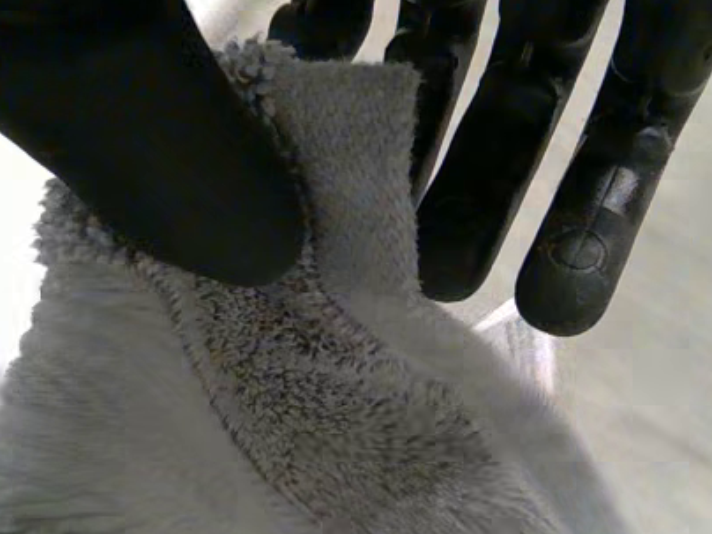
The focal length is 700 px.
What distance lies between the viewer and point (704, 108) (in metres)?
0.582

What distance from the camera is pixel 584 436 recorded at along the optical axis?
57.2cm

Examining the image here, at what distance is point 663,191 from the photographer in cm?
58.3

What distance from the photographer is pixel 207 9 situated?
0.857 meters

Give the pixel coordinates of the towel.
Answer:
(300, 429)

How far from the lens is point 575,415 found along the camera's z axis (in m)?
0.579

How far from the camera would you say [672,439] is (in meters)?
0.539

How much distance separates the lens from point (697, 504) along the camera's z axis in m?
0.521

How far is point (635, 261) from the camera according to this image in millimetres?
583
